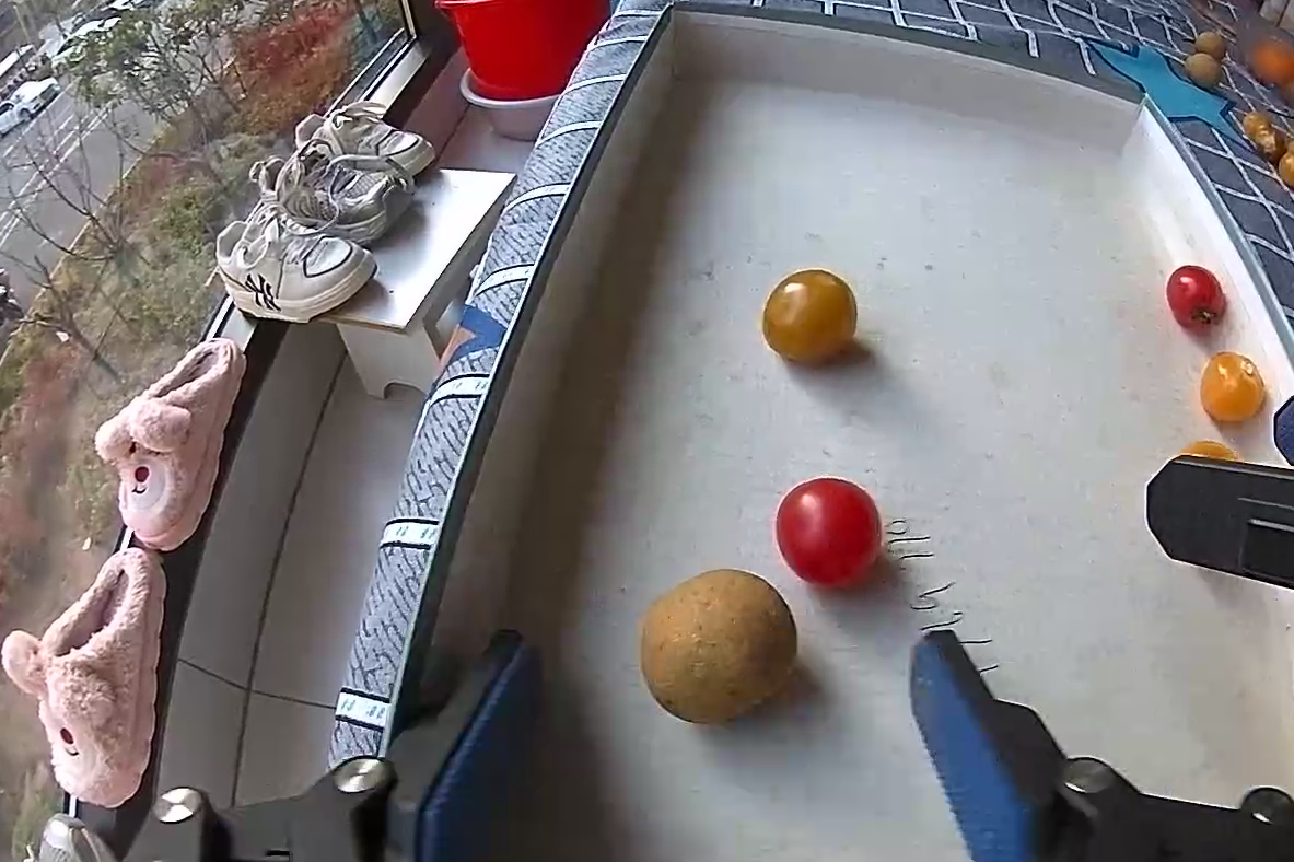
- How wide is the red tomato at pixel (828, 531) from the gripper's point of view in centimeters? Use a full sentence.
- From the image, the width of the red tomato at pixel (828, 531) is estimated at 2.1 cm.
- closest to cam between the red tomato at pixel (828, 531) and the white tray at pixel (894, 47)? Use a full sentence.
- Depth-wise, of the red tomato at pixel (828, 531) and the white tray at pixel (894, 47), the nearer is the red tomato.
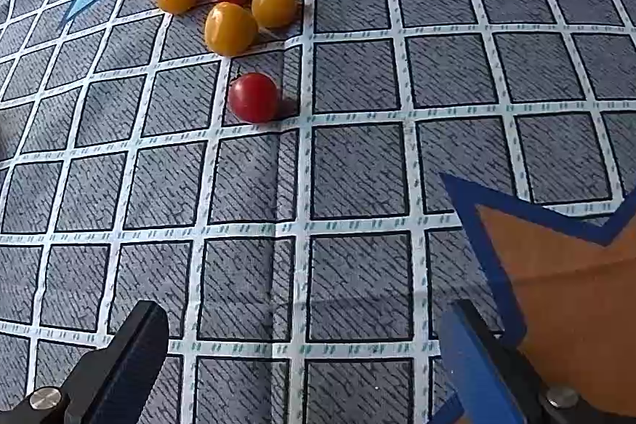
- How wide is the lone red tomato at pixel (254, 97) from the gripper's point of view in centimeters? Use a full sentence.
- From the image, the width of the lone red tomato at pixel (254, 97) is estimated at 2.0 cm.
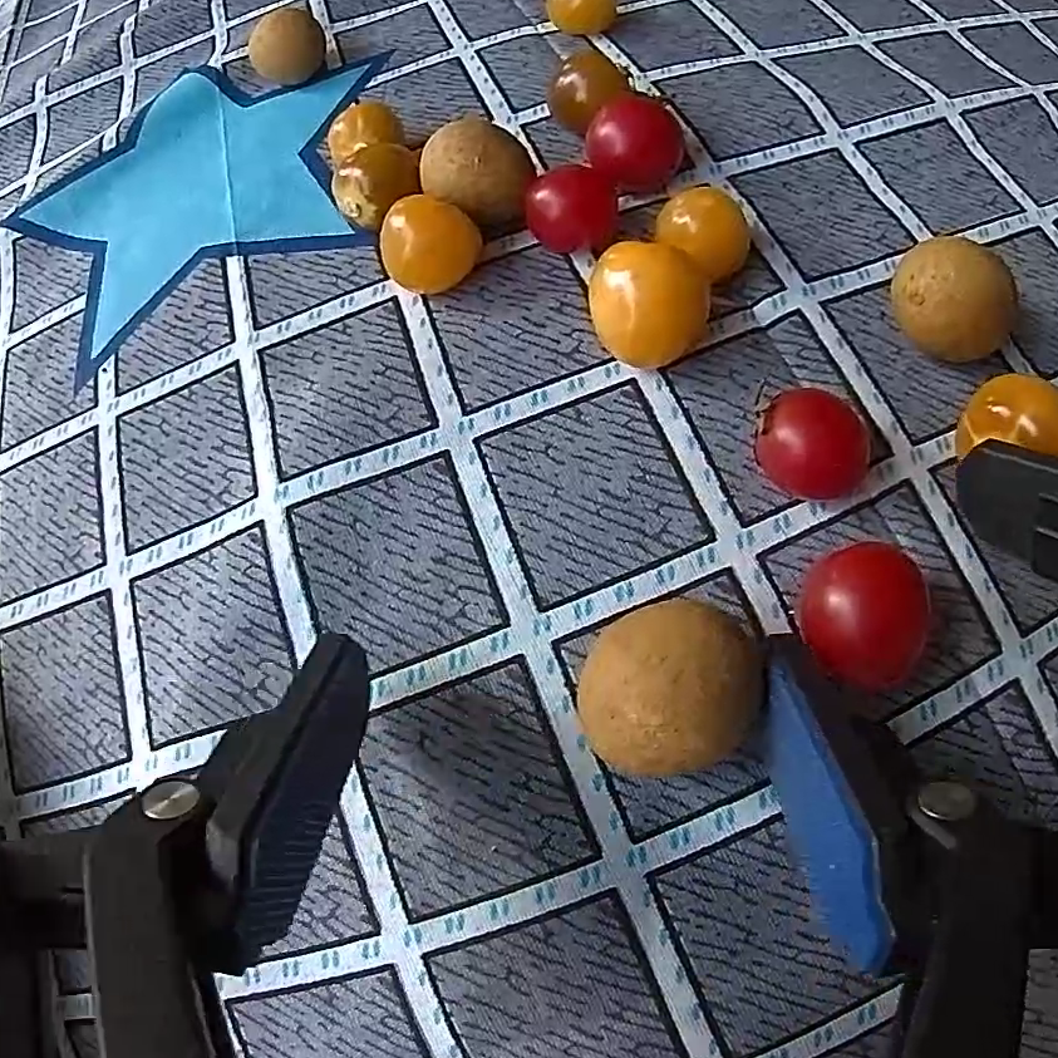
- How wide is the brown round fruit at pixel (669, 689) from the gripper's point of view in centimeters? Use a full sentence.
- From the image, the width of the brown round fruit at pixel (669, 689) is estimated at 2.7 cm.
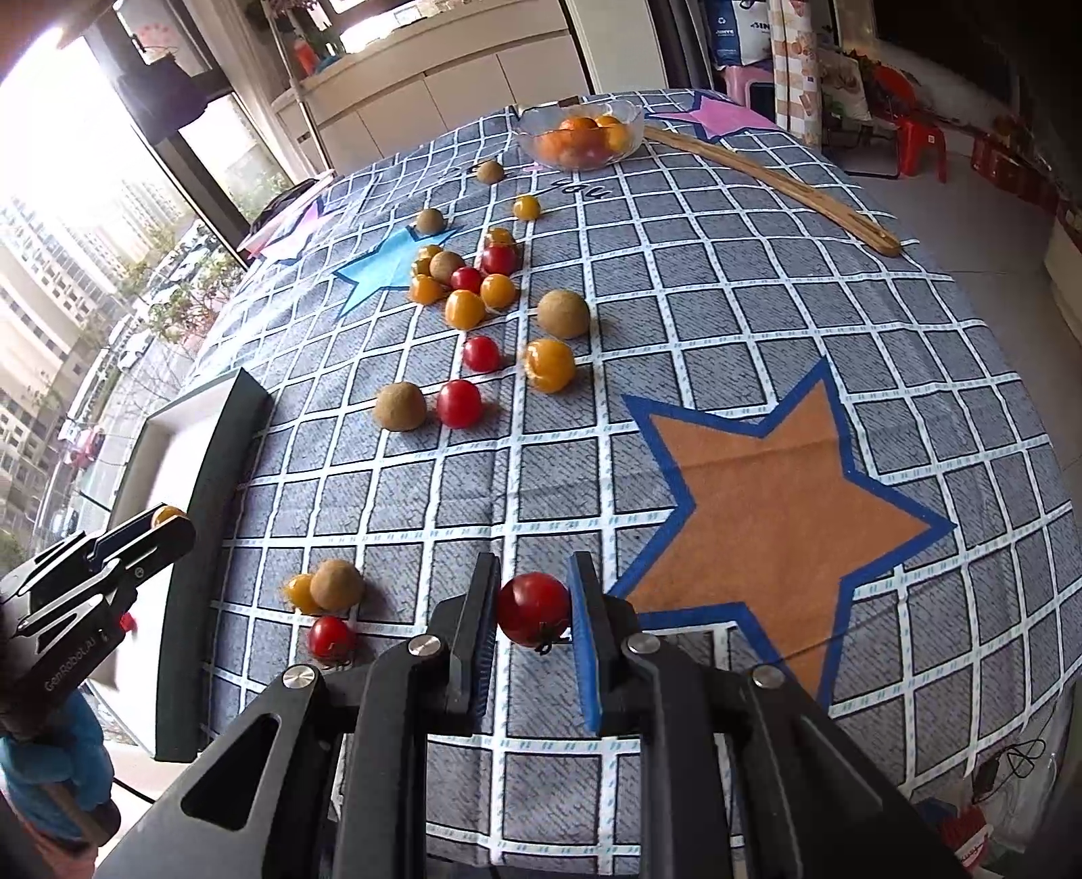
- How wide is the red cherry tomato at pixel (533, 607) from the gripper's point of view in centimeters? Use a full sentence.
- From the image, the width of the red cherry tomato at pixel (533, 607) is estimated at 2.0 cm.
